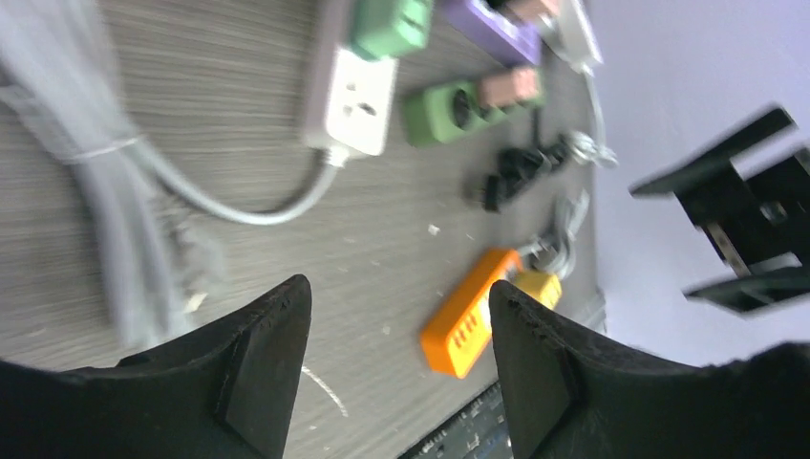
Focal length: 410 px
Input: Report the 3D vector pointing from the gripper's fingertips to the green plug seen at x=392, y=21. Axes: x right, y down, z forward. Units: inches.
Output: -0.2, -5.6, 3.7
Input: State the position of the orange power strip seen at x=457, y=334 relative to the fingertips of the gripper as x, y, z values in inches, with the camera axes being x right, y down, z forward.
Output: 1.9, 2.9, 8.7
